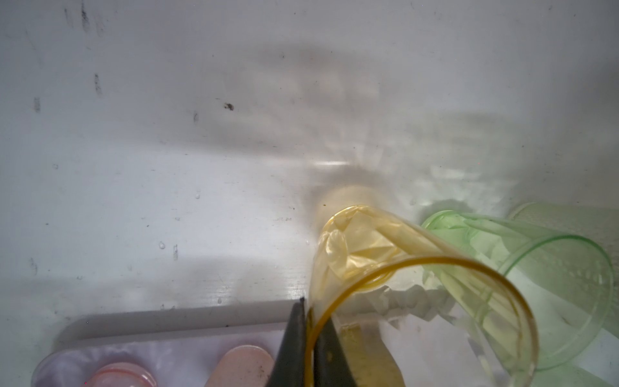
The point at (x=189, y=140) — depth? Tell me briefly. -> About 6.0 inches.
Give the depth of the point at (x=92, y=311) relative to the camera. Tell me briefly. -> 6.5 inches.
I want to know how far the point at (x=467, y=159) is from the camera. Answer in a sentence. -> It's 7.0 inches away.
